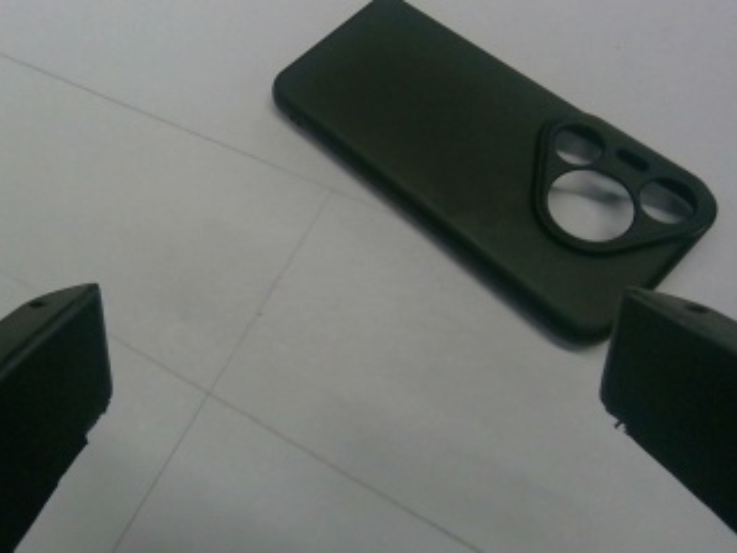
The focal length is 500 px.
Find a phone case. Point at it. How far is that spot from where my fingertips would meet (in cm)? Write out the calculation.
Where the fingertips would meet: pixel (347, 305), depth ≈ 11.2 cm
Phone case: pixel (445, 127), depth ≈ 19.7 cm
Ahead = object depth − fingertip depth = 19.7 − 11.2 = 8.5 cm
Right of the fingertips ≈ 4.6 cm
Down from the fingertips ≈ -6.5 cm
Total distance = √(ahead² + right² + down²) = √(8.5² + 4.6² + (-6.5)²) = 11.6 cm
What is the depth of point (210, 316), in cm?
18.8
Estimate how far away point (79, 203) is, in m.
0.21
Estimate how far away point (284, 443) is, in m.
0.17
